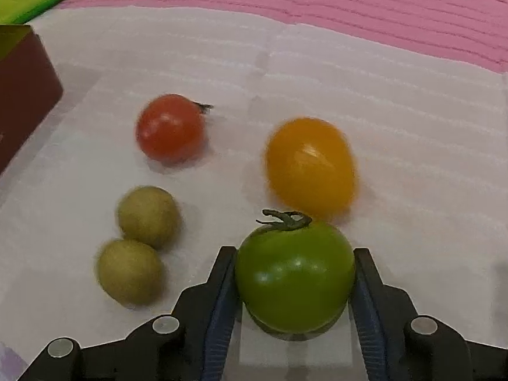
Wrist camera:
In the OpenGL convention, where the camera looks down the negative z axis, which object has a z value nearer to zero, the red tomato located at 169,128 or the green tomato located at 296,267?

The green tomato.

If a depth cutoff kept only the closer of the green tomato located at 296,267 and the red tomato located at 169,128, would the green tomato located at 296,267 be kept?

Yes.

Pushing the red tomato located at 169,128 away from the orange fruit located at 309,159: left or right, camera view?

Left.

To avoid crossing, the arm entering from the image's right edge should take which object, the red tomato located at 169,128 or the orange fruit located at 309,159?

The orange fruit.

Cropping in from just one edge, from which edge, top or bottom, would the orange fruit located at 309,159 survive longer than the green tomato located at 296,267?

Bottom.

